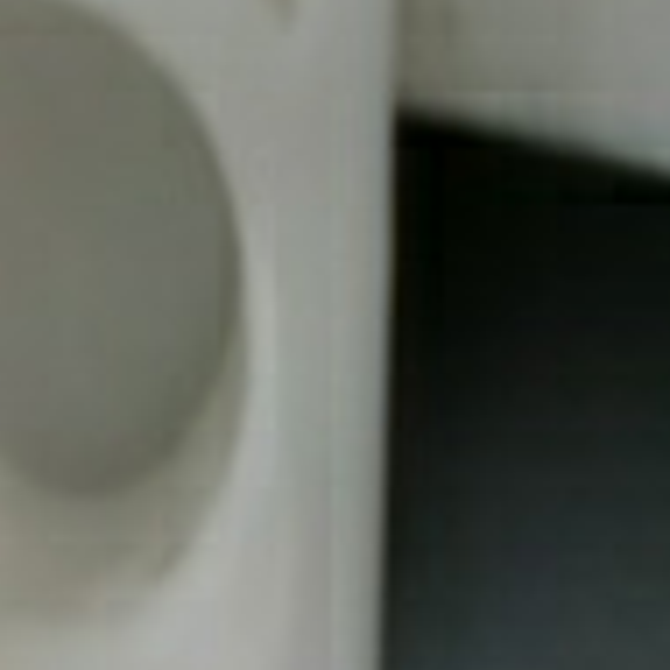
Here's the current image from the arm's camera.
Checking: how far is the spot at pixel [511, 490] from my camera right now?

3.7 in

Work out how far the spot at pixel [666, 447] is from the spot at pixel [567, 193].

0.6 in

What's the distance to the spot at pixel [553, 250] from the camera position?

3.6 in

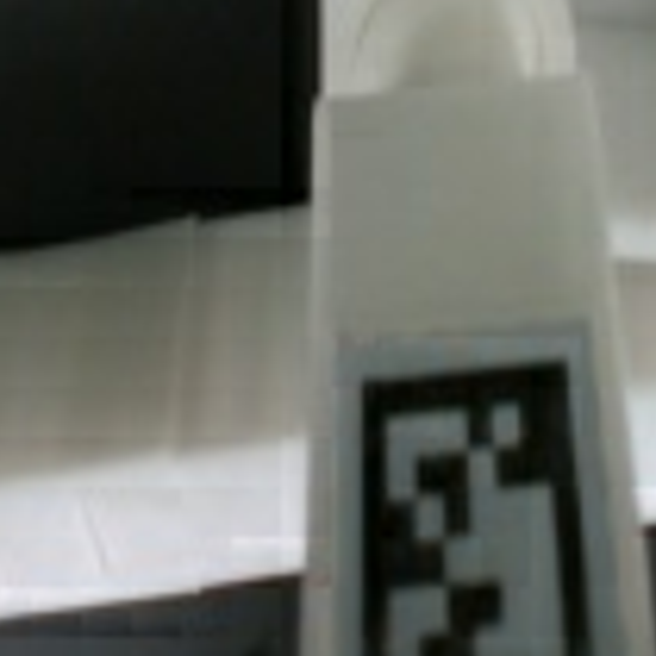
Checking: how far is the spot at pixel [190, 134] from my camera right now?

6.8 in

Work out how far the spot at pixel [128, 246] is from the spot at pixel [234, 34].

1.3 in

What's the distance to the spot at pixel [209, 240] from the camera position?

7.0 in

